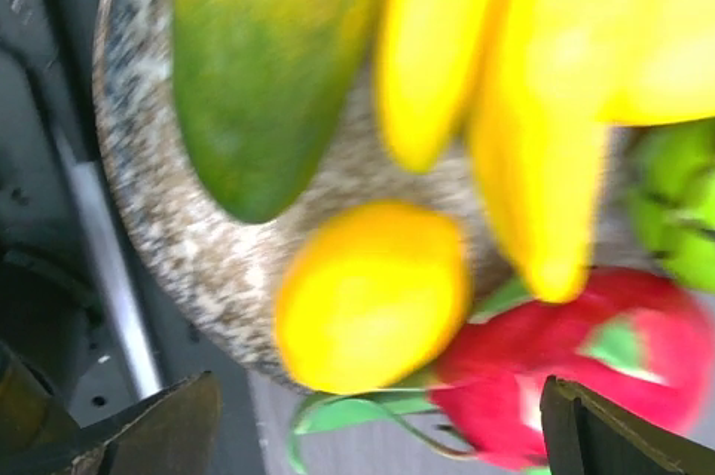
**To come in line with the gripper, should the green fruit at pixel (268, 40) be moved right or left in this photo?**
right

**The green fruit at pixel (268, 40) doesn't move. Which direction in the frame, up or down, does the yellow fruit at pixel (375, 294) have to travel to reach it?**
up

